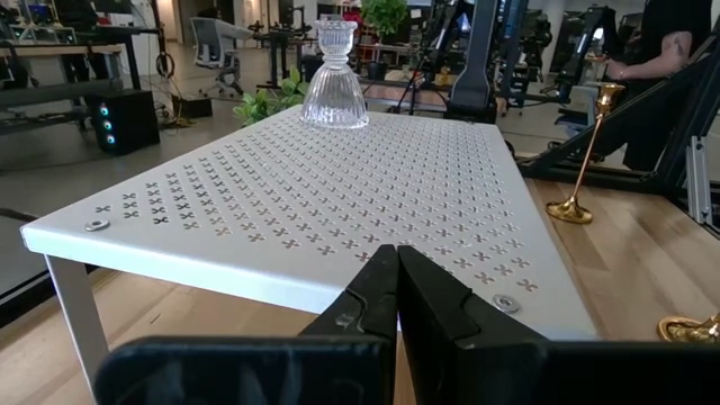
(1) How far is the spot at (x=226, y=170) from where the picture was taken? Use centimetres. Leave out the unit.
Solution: 22.4
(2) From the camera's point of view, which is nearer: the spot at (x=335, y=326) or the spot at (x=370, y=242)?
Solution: spot at (x=335, y=326)
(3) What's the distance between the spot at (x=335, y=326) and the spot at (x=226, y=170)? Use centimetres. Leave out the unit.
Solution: 18.5
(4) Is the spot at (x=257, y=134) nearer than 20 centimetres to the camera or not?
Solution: no
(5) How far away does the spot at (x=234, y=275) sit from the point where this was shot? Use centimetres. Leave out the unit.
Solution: 14.1
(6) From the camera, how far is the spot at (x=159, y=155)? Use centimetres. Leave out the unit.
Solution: 309.3
